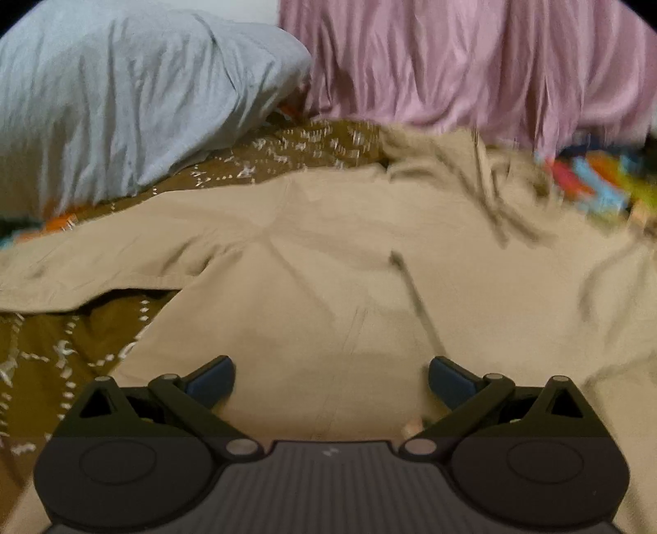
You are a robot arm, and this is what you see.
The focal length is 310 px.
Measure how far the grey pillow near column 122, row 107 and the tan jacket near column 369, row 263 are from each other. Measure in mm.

Roughly 449 mm.

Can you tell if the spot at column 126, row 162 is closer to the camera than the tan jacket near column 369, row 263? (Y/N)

N

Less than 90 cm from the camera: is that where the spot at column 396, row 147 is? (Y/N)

Y

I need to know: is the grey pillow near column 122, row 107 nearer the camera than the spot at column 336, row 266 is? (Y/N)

N

